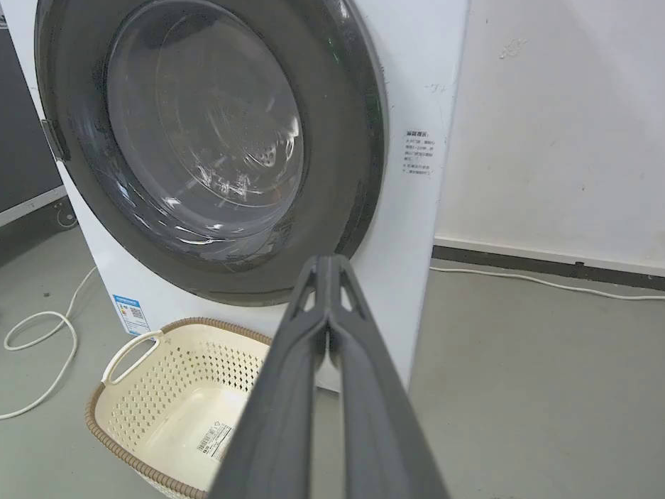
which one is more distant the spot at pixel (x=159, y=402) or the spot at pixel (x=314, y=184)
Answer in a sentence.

The more distant is the spot at pixel (x=159, y=402).

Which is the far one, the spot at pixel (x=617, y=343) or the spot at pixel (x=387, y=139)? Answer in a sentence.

The spot at pixel (x=617, y=343) is farther.

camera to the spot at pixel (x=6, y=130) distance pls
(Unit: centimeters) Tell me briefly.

95.3 cm or so.

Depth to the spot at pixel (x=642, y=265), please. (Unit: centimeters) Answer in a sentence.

The camera is 88.5 cm from the spot at pixel (x=642, y=265).

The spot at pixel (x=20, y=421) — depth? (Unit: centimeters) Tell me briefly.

60.5 cm, roughly.

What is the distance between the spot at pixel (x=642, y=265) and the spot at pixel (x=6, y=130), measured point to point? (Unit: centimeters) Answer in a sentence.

I'd say 180.2 cm.

